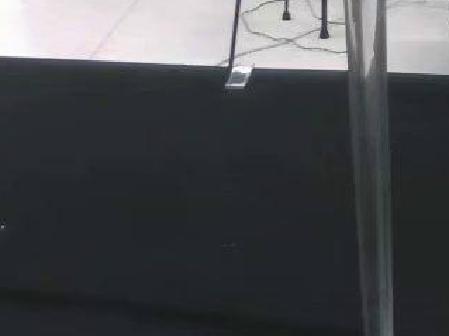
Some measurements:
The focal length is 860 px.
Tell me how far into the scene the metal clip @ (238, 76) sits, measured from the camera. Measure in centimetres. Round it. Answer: 82
